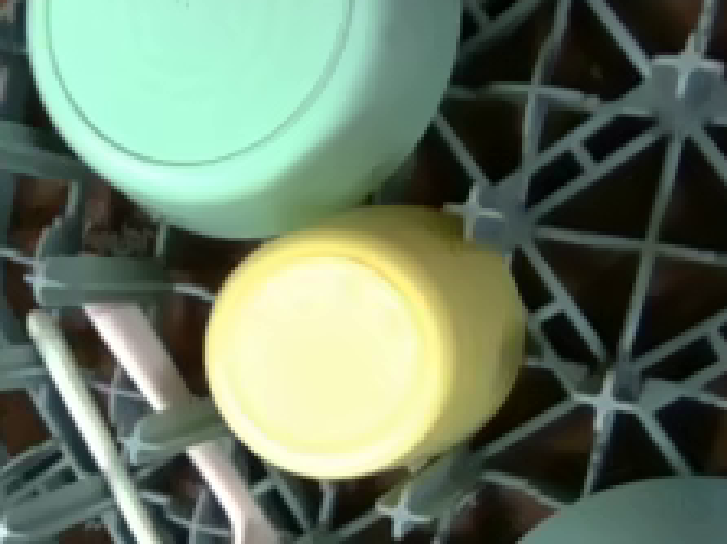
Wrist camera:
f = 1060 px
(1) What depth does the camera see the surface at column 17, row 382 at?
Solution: Around 35.6 centimeters.
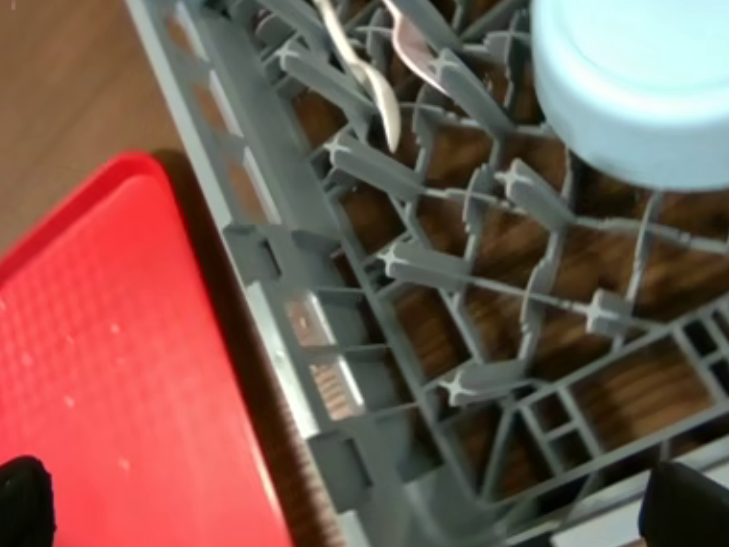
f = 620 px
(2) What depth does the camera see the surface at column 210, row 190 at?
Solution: Around 26.9 centimeters.
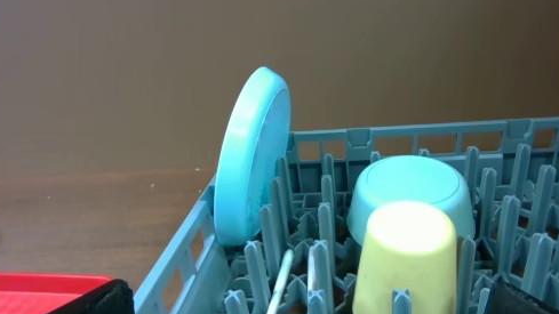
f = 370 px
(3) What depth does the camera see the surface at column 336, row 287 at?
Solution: Around 34.5 centimeters.
